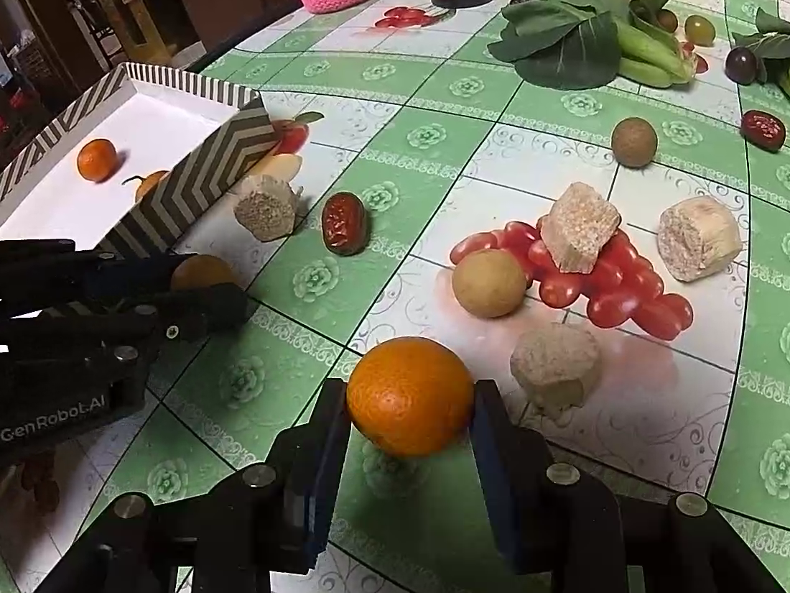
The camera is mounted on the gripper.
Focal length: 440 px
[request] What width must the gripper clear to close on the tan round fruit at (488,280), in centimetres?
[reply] 2.4 centimetres.
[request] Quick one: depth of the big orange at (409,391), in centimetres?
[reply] 10.8 centimetres.
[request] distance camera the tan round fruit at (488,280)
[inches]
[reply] 5.6 inches.
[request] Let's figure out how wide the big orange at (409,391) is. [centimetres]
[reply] 3.2 centimetres.
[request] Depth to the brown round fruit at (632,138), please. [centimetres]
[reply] 17.1 centimetres.
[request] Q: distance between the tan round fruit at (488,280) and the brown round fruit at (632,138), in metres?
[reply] 0.101 metres.
